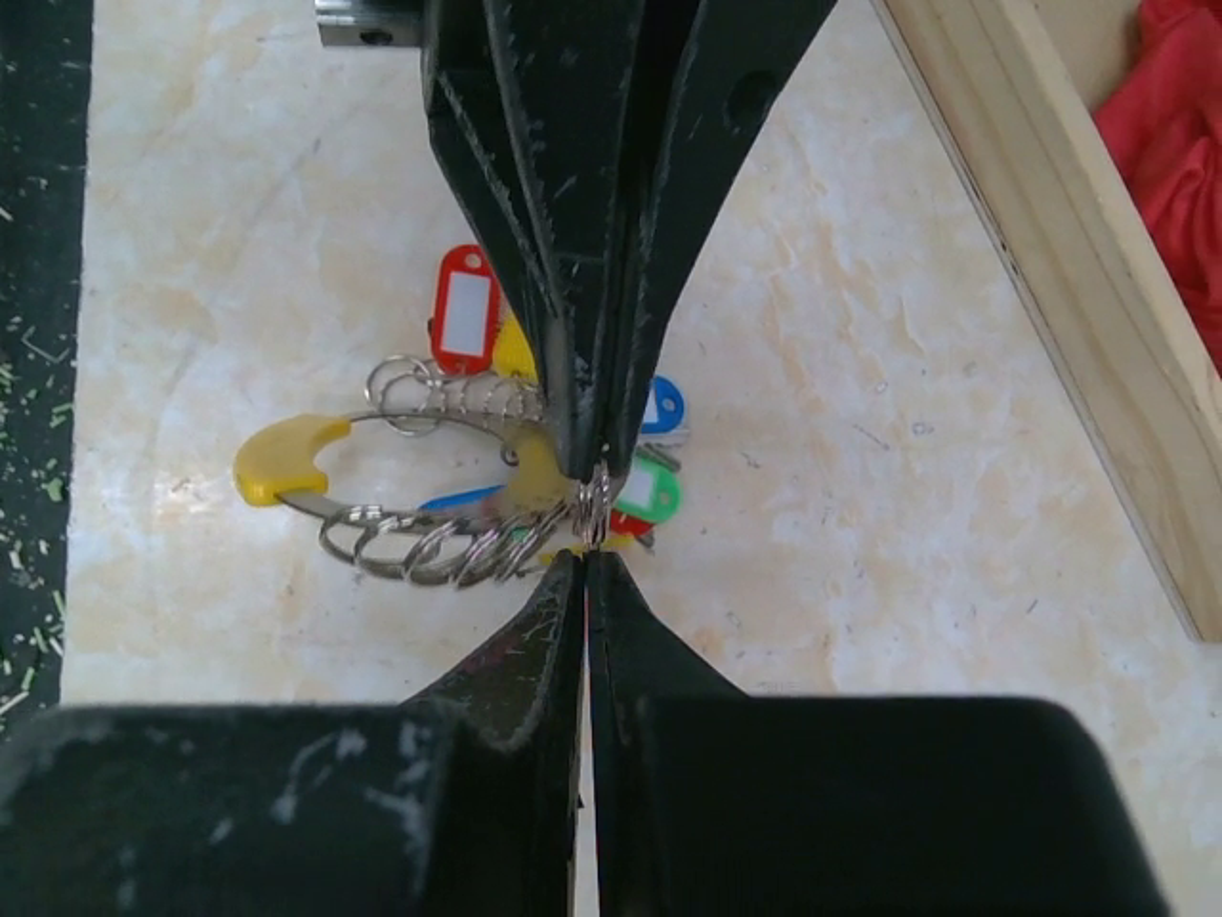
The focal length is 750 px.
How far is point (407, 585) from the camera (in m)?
0.251
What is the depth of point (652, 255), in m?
0.118
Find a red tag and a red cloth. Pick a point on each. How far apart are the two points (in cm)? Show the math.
Red tag: pixel (464, 310), depth ≈ 26.4 cm
Red cloth: pixel (1159, 125), depth ≈ 32.4 cm
Offset in the image plane ≈ 30.7 cm
Depth offset = 32.4 − 26.4 = 6.0 cm
Straight-line distance = √(offset in the image plane² + depth offset²) = √(30.7² + 6.0²) = 31.3 cm
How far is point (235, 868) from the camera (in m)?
0.030
